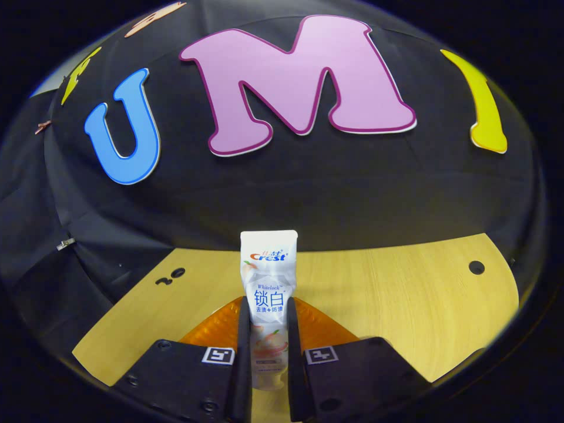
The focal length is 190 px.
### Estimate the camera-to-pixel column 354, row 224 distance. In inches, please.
Roughly 16.2 inches

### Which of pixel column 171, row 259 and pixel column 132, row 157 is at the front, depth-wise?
Pixel column 132, row 157

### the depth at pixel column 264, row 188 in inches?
Roughly 14.5 inches

